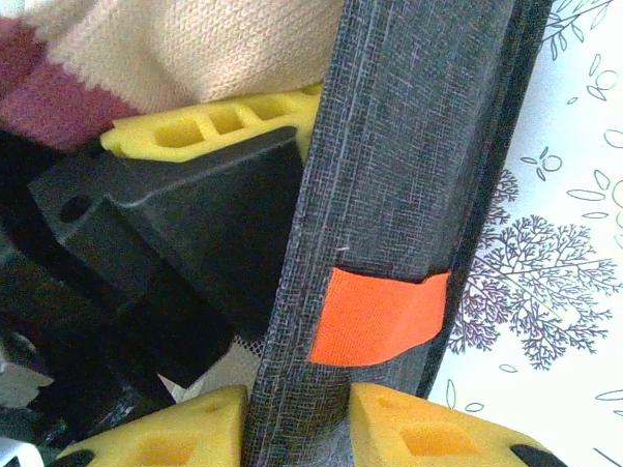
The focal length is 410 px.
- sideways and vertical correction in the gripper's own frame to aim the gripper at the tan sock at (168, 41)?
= left 2.5 cm, up 7.5 cm
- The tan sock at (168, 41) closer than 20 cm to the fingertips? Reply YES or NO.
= YES
